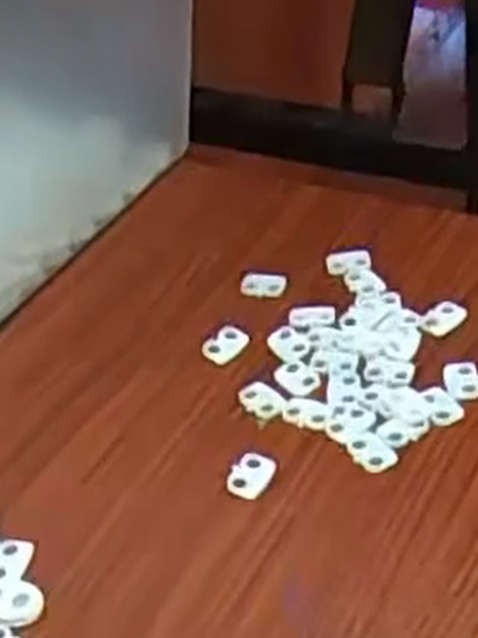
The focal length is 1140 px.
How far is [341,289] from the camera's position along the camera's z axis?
18.66 inches

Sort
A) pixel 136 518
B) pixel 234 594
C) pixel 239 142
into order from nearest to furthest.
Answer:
pixel 234 594, pixel 136 518, pixel 239 142

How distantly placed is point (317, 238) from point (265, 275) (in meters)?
0.04

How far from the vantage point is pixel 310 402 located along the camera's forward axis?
420 millimetres

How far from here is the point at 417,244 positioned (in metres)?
0.48

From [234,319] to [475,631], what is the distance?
177 mm

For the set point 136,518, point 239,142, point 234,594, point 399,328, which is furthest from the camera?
point 239,142

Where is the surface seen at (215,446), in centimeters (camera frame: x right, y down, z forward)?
(-0.8, 4.7, 41.4)

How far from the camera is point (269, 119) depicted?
0.67m

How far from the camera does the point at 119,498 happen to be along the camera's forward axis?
1.319ft

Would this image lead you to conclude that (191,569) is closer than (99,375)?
Yes

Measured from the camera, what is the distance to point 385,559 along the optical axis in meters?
0.36

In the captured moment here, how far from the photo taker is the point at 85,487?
41.0 centimetres

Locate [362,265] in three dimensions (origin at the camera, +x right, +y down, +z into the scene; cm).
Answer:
(5.3, -2.3, 48.3)

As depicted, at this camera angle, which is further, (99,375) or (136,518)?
(99,375)

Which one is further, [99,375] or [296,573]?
[99,375]

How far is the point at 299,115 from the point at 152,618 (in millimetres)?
377

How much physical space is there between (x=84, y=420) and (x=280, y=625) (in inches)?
5.11

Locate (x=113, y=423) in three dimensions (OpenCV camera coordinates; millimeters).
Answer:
(-48, 40, 437)

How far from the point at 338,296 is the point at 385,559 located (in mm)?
139

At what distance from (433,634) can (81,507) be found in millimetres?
133

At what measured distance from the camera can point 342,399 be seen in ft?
1.38

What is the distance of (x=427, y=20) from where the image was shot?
75.91 inches
